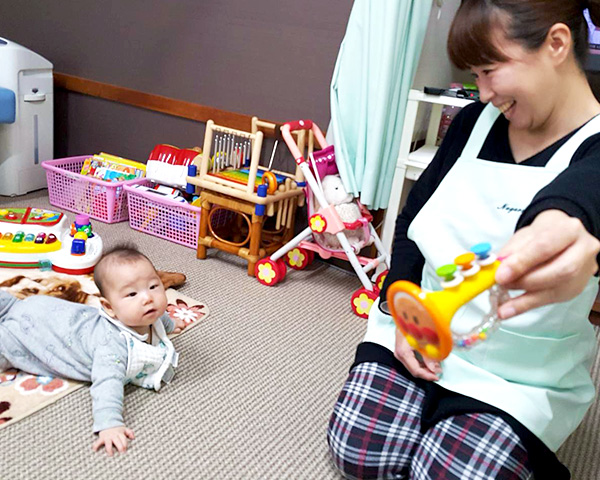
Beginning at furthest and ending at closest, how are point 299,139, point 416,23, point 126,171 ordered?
point 126,171 > point 299,139 > point 416,23

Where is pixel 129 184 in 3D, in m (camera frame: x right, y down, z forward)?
(-0.65, -0.21, 2.19)

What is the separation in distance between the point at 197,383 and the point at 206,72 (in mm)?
1350

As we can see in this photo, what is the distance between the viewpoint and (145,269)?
48.4 inches

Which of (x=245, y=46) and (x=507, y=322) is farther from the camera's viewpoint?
(x=245, y=46)

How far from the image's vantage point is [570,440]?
124cm

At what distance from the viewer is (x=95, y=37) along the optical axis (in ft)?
8.09

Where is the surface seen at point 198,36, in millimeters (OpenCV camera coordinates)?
(-393, -787, 2205)

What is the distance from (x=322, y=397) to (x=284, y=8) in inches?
52.9

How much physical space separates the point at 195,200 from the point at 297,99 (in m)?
0.51

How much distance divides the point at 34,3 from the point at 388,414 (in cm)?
252

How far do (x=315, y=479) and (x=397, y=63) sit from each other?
112cm

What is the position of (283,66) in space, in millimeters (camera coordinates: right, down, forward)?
(-59, -616, 2025)

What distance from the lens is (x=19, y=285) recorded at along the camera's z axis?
1.58 meters

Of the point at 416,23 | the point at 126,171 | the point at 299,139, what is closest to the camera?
the point at 416,23

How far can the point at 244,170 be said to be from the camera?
2.05 m

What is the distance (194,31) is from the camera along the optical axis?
2209 mm

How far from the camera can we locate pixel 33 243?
1.72m

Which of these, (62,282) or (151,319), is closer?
(151,319)

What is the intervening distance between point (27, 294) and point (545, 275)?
4.52ft

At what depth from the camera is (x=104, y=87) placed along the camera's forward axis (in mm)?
2490

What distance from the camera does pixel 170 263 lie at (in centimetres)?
193

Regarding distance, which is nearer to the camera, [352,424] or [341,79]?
[352,424]
